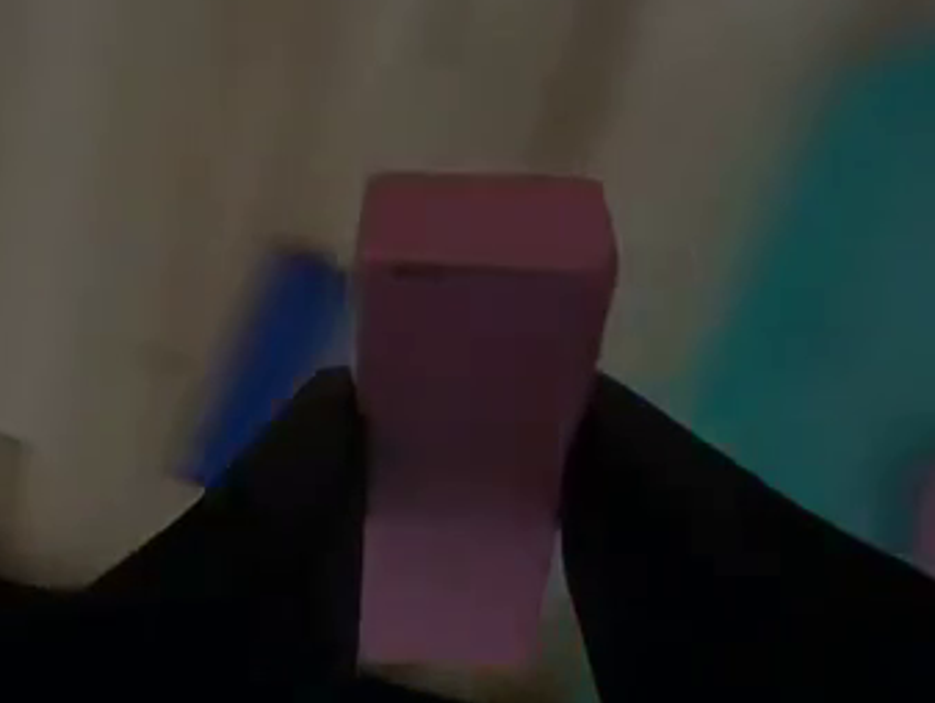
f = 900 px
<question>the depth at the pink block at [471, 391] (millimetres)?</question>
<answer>86 mm</answer>
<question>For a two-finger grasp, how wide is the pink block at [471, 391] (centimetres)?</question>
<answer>2.1 cm</answer>
